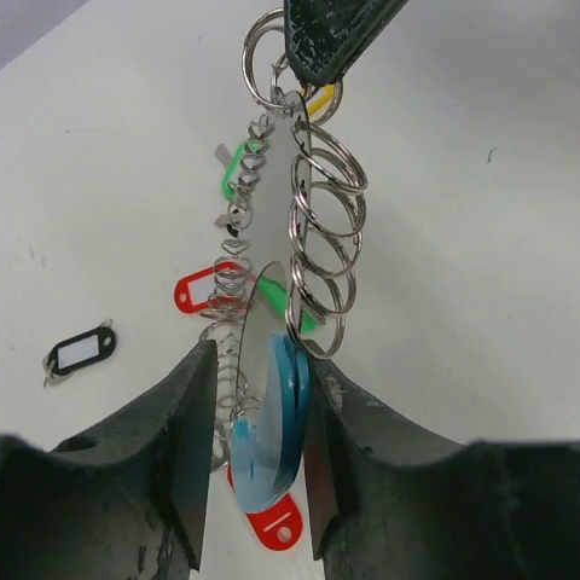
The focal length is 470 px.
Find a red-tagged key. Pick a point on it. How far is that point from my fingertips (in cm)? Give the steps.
Where the fingertips would meet: pixel (256, 350), depth ≈ 14.9 cm
Red-tagged key: pixel (278, 525), depth ≈ 21.4 cm
Ahead = object depth - fingertip depth = 21.4 - 14.9 = 6.5 cm
Right of the fingertips ≈ 0.9 cm
Down from the fingertips ≈ 8.8 cm
Distance = √(ahead² + right² + down²) = √(6.5² + 0.9² + 8.8²) = 11.0 cm
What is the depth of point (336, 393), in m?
0.099
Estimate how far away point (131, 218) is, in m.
0.325
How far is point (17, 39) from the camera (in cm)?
46.9
